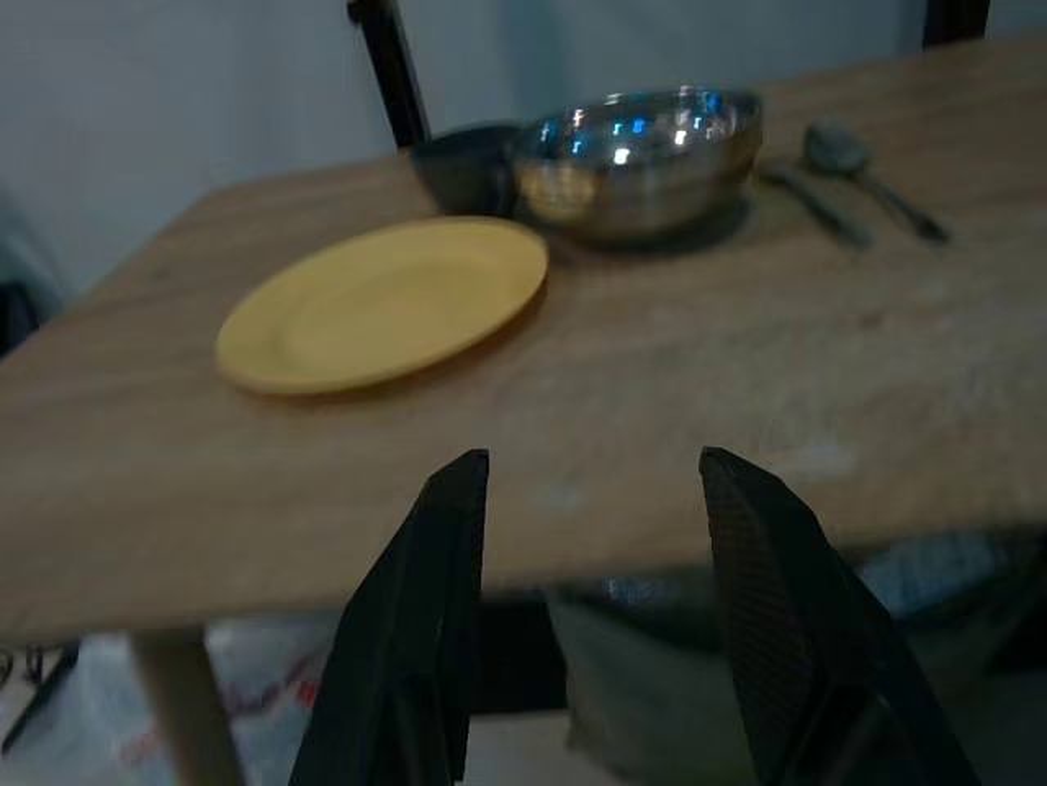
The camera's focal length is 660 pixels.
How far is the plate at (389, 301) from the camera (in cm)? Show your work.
True size ~ 21.2 cm
Edge pixels: (216, 360), (545, 250)
Size in the image = sqrt((545 - 216)**2 + (360 - 250)**2) = 347 px
Depth = focal length * true size / size in the image = 660 * 21.2 / 347 = 40.3 cm
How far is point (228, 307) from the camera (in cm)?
50.5
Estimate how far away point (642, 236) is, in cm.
41.4
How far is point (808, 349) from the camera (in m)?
0.301
